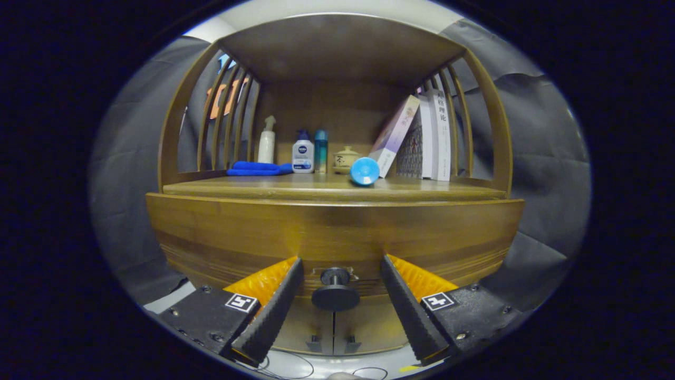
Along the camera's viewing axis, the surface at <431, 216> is 14.4 centimetres out.
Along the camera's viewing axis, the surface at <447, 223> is 14.7 centimetres out.
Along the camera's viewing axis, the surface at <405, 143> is 43.7 centimetres out.
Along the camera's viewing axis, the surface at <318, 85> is 46.3 centimetres out.
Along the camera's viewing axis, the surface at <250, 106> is 42.8 centimetres out.
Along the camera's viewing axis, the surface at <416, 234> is 14.7 centimetres out.
